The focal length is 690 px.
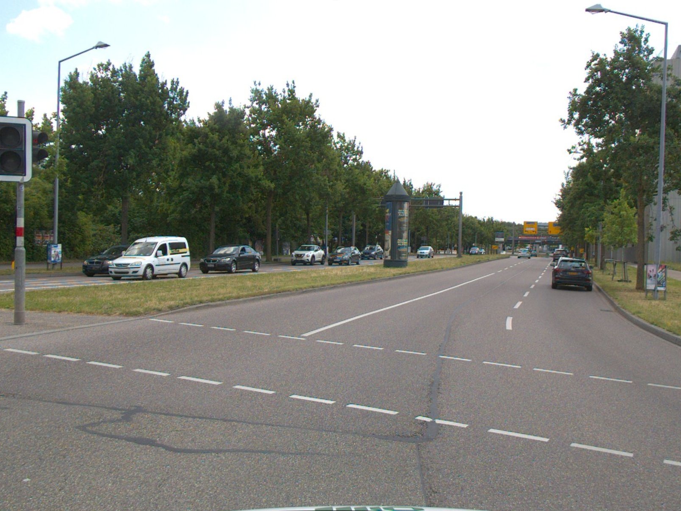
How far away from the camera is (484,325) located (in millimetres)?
14517

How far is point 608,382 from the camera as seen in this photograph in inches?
342

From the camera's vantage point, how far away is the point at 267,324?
12.6 metres

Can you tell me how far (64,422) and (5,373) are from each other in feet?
6.76

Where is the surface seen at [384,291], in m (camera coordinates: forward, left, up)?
(22.72, -1.45, -1.15)

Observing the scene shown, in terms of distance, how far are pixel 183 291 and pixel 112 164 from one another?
65.6ft

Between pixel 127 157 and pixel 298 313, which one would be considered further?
pixel 127 157

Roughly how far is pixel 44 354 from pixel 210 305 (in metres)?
6.87

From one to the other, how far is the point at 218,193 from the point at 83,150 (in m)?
11.1

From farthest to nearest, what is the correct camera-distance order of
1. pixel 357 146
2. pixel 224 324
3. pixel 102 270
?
pixel 357 146 → pixel 102 270 → pixel 224 324

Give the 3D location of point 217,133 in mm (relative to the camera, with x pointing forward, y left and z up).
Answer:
(44570, 7989, 7586)

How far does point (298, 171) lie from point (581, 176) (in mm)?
23585

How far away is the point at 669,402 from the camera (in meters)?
7.68

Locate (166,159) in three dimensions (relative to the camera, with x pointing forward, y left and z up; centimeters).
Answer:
(3788, 966, 504)

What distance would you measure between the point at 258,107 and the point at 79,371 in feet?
156

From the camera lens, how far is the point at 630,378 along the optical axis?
9071 mm

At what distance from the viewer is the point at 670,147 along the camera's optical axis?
26.8 meters

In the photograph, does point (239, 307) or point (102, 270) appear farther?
point (102, 270)

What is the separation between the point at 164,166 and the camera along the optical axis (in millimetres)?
39101

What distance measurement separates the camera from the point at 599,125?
31.1 meters

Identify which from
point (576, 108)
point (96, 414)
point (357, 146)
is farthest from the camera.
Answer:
point (357, 146)

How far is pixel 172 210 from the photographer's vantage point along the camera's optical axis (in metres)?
45.8
